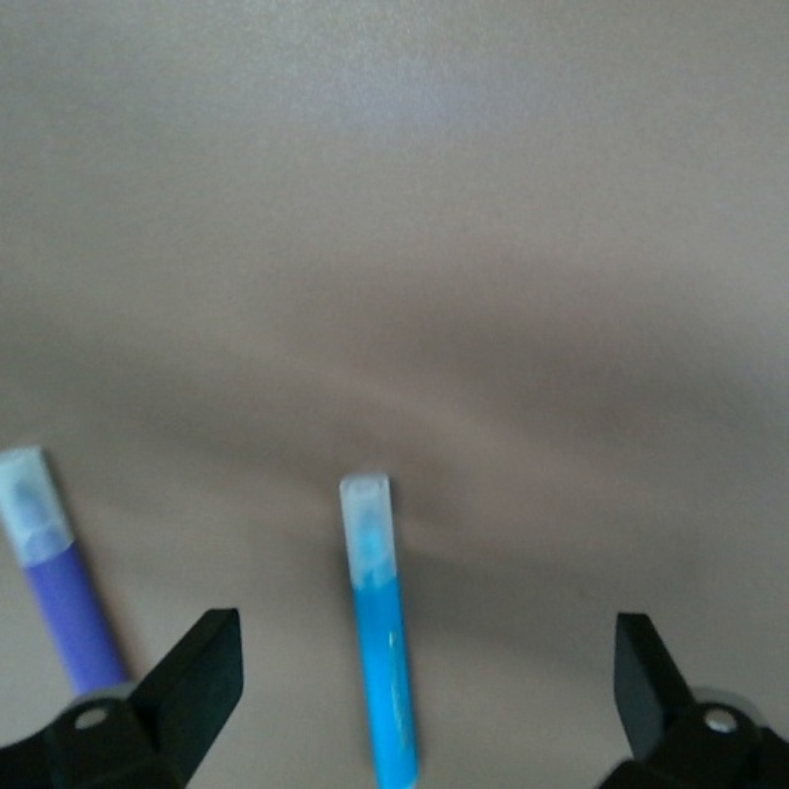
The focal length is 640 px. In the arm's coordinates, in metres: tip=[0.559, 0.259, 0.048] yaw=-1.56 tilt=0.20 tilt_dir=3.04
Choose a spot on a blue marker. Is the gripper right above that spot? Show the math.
Blue marker: pixel (365, 492)
Going straight down, the gripper lands at: (446, 528)
Error right in the image ≈ -0.025 m
Error up in the image ≈ 0.015 m
Image right, in the arm's axes = (cos(yaw), sin(yaw)) = (cos(-1.56), sin(-1.56)) = (0.011, -1.000)
Image up, in the arm's axes = (-sin(yaw), cos(yaw)) = (1.000, 0.011)
Move = error right × image right + error up × image up = -0.025 × (0.011, -1.000) + 0.015 × (1.000, 0.011) = (0.015, 0.025) m
Target = tip + move = (0.559, 0.259) + (0.015, 0.025) = (0.574, 0.284) m
Length of the move = √(0.015² + 0.025²) = 0.029 m
Lined up (within 0.02 m)? 0.029 ≥ 0.02, so no
